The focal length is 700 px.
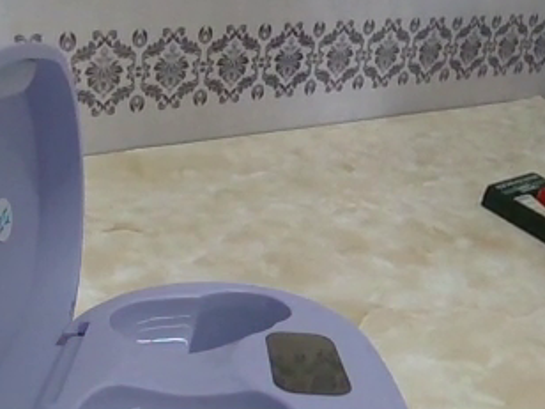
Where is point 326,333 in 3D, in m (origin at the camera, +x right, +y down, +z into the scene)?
(0.007, 0.016, 0.089)

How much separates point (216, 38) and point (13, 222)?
0.527m

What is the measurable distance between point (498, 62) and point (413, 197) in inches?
11.73

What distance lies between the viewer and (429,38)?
731 millimetres

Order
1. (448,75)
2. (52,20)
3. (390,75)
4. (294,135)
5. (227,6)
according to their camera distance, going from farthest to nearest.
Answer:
1. (448,75)
2. (390,75)
3. (294,135)
4. (227,6)
5. (52,20)

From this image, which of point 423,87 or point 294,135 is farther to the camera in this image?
point 423,87

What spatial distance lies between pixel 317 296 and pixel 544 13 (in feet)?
1.736

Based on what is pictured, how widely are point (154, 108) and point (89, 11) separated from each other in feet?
0.343

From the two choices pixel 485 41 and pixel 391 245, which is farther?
pixel 485 41

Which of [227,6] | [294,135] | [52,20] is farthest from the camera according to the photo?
[294,135]

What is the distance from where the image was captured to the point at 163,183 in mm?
553

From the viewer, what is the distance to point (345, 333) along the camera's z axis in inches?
3.54

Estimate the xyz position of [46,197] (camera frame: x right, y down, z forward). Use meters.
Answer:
(-0.032, -0.001, 0.095)

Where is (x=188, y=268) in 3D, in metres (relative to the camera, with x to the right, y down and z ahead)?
(-0.056, 0.042, 0.457)

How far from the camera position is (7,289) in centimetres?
8.4

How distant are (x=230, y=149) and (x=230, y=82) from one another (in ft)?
0.197

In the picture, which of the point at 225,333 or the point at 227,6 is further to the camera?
the point at 227,6

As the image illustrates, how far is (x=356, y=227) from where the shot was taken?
1.767 ft

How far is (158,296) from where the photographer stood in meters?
0.100

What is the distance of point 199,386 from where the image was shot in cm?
7.5

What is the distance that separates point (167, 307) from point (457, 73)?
28.82 inches

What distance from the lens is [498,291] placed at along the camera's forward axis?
1.612ft

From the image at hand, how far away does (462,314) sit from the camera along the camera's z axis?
0.461 metres
